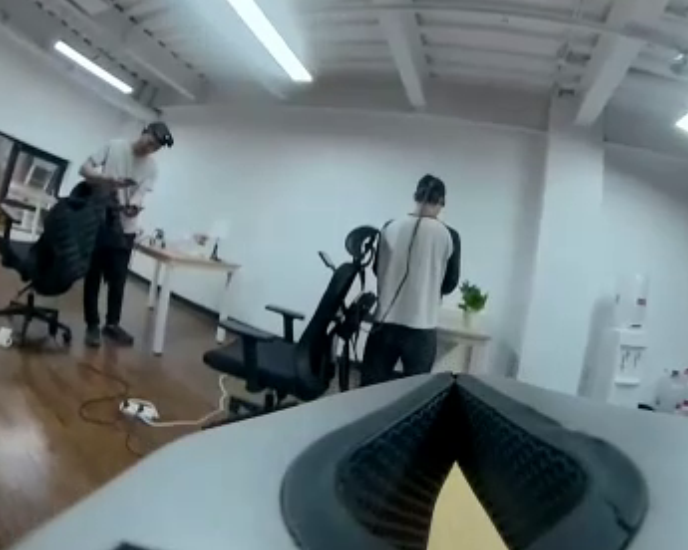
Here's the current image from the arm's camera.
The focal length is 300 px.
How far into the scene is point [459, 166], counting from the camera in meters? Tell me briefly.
2.43 meters from the camera.
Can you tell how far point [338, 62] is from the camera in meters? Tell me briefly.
About 2.64 meters.
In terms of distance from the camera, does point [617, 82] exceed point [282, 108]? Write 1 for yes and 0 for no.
0
